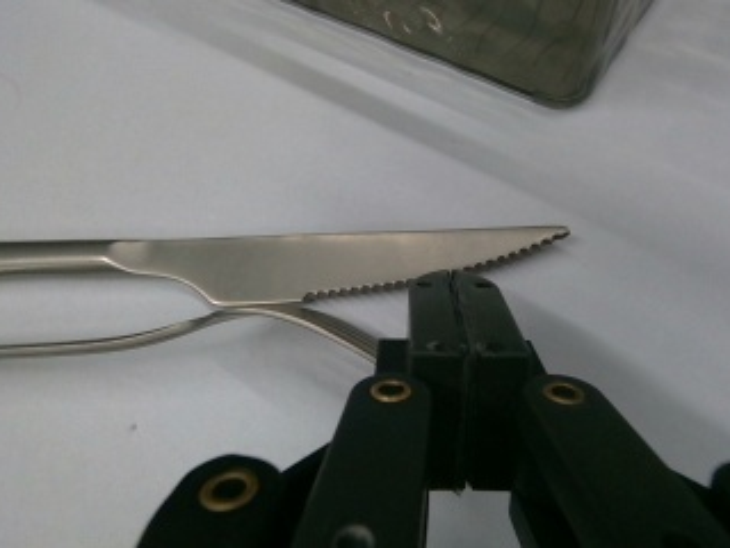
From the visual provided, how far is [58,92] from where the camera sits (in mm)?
191

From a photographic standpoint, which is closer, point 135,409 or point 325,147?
point 135,409

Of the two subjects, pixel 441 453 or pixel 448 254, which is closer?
pixel 441 453

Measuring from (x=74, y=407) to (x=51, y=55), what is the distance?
0.14 metres

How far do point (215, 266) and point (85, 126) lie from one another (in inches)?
3.26

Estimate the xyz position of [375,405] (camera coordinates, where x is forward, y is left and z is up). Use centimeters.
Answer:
(6.9, -0.2, -1.8)

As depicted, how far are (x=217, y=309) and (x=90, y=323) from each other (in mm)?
39

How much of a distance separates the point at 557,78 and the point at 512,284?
6.2cm

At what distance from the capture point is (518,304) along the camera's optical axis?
12.4 cm

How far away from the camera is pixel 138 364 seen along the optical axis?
0.459 feet

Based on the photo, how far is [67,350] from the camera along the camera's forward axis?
146mm

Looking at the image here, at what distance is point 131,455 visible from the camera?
0.13 meters

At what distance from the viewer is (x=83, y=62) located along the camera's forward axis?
7.68 inches

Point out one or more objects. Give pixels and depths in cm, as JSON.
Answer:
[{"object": "serrated table knife", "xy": [315, 261], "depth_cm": 14.0}]

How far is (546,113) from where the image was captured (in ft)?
0.48

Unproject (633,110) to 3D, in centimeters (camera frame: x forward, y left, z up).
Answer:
(14.0, -7.9, 4.8)

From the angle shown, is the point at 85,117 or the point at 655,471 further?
the point at 85,117

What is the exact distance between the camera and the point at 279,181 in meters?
0.15
